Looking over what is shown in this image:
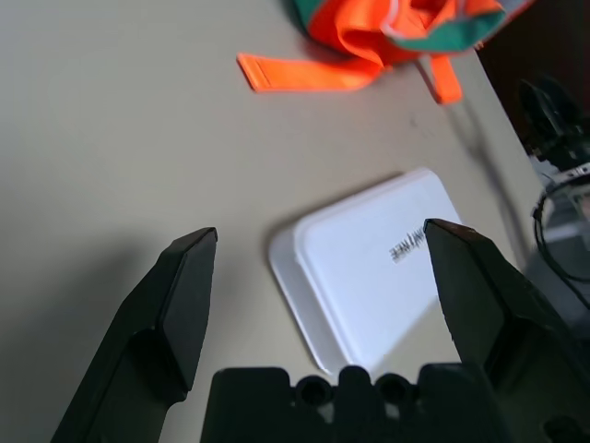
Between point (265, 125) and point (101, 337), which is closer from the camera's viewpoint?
point (101, 337)

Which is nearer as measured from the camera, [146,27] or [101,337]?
[101,337]

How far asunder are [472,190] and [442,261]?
1.198 feet

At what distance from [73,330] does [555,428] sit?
13.4cm

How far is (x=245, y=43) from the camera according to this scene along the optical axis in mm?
231

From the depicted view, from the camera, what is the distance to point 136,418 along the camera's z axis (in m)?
0.072

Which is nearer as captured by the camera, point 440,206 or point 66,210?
point 66,210

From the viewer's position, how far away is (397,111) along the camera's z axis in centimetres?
35.7

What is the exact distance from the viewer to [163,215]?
15.8 cm

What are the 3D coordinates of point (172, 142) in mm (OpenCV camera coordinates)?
(-58, -38, 172)

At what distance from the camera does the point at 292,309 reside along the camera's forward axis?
0.626ft

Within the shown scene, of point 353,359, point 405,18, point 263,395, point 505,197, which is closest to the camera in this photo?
point 263,395

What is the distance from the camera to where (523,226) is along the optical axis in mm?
526

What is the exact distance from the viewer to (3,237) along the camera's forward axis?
118mm

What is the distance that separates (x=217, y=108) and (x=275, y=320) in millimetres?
117

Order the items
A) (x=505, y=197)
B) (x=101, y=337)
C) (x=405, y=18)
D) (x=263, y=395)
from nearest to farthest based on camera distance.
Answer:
(x=263, y=395) < (x=101, y=337) < (x=405, y=18) < (x=505, y=197)

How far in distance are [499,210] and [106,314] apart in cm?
48.1

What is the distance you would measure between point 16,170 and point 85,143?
0.087 ft

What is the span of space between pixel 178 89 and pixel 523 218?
0.536m

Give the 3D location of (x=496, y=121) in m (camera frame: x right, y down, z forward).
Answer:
(0.336, -0.171, 0.609)

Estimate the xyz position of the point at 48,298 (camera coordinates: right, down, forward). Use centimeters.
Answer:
(-8.3, 2.5, 12.1)

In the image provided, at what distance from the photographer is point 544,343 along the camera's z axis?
6.8 cm

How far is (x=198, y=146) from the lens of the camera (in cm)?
18.2
